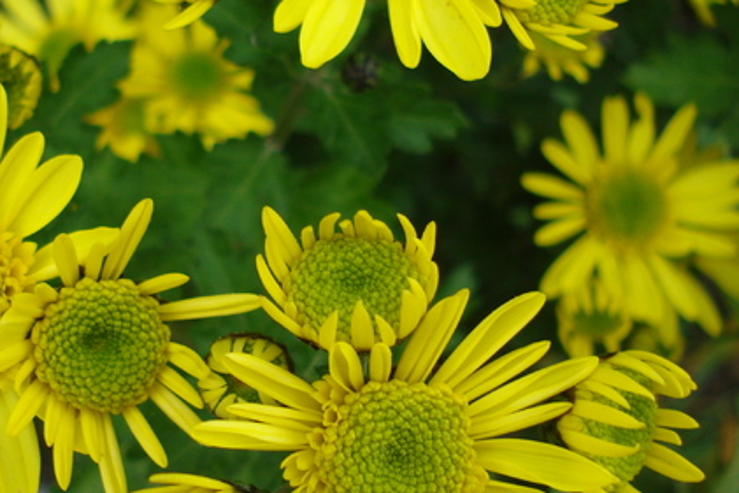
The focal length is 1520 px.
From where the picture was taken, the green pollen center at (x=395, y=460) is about 152 mm away.
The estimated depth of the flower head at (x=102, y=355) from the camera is 153 mm.
